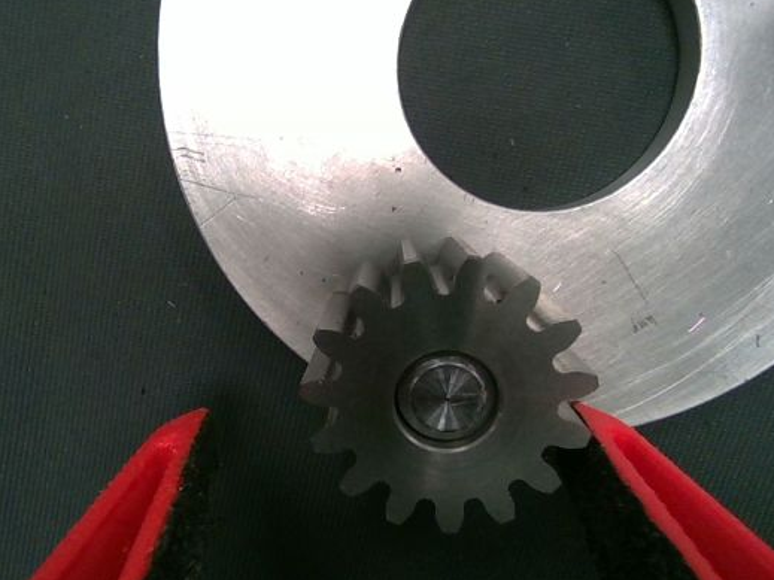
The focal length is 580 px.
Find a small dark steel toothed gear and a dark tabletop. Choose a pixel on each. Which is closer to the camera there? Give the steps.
Small dark steel toothed gear: pixel (448, 397), depth ~ 8.1 cm
Dark tabletop: pixel (6, 218), depth ~ 12.0 cm
Comparison: 8.1 < 12.0
Closer: small dark steel toothed gear
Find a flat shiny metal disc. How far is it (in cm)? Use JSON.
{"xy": [301, 157], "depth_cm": 10.7}
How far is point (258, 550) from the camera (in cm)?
12.7
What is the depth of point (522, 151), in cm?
10.8
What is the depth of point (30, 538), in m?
0.13
